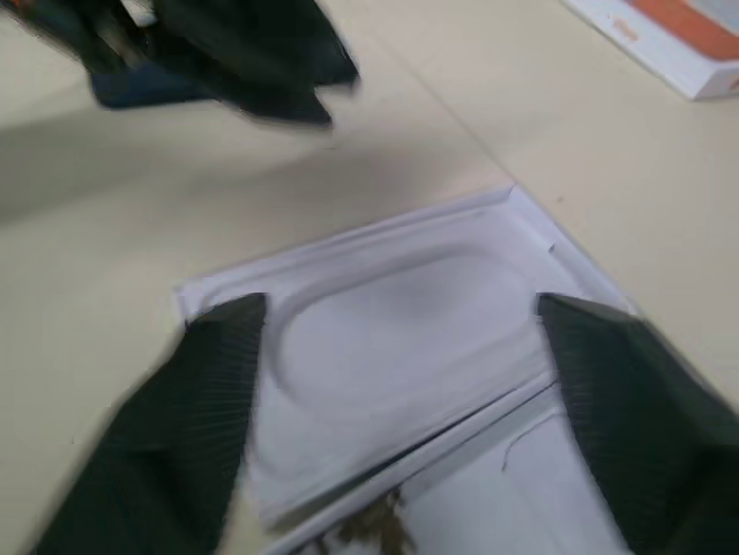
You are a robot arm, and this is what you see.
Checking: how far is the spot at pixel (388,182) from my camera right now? 0.267m
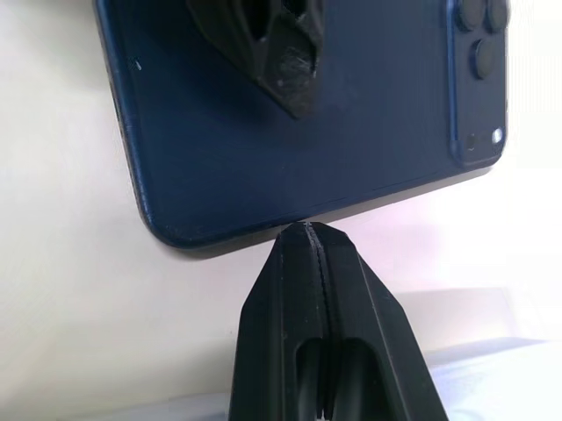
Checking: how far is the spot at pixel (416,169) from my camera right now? 0.141m
